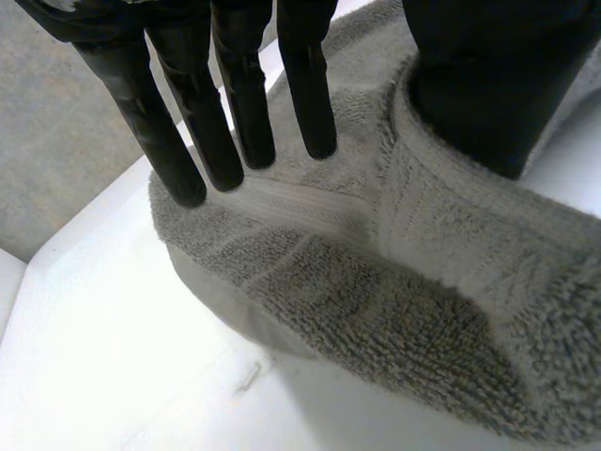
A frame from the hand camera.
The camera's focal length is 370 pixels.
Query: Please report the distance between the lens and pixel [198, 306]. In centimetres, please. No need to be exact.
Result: Close to 26 cm.
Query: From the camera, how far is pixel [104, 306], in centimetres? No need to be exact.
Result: About 34 cm.
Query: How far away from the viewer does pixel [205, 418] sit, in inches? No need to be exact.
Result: It's roughly 8 in from the lens.
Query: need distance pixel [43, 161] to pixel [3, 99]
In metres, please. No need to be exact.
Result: approx 0.10 m
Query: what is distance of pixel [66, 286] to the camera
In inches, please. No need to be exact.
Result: About 17 in from the camera.
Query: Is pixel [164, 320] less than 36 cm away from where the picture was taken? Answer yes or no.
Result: yes
